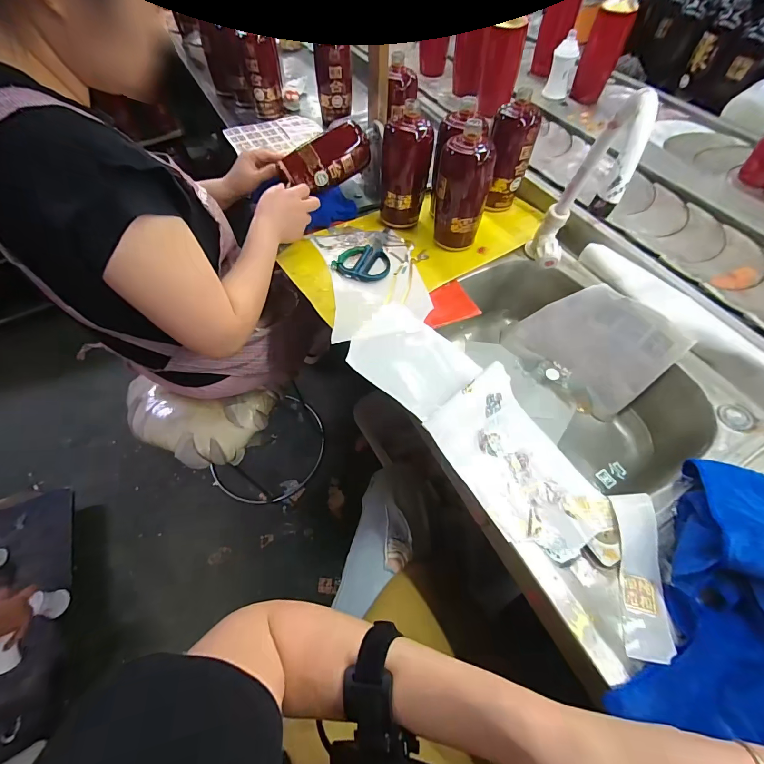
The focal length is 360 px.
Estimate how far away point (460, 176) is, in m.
0.566
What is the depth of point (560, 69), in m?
0.845
